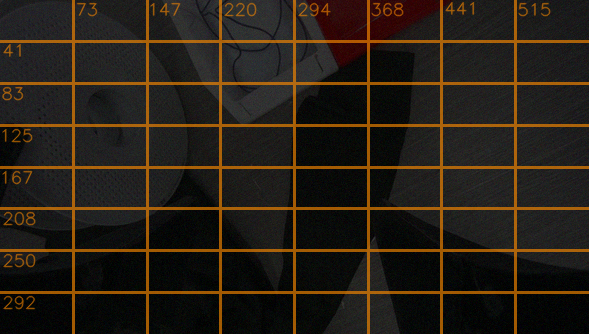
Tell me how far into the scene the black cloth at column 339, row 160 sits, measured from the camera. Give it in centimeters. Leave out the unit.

33.1

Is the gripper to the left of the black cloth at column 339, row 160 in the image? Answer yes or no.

Yes

